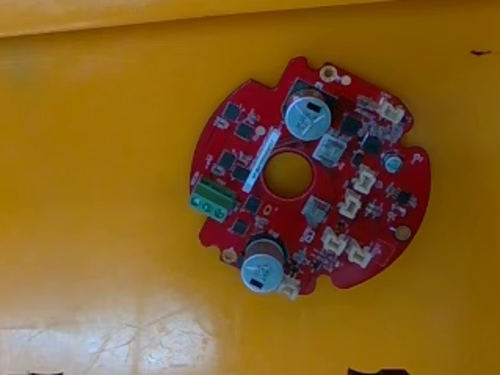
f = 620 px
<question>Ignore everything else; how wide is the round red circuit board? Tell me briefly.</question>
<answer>About 3.6 inches, judging by the image.</answer>
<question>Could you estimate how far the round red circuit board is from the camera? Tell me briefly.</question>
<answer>I'd say 9.3 inches.</answer>
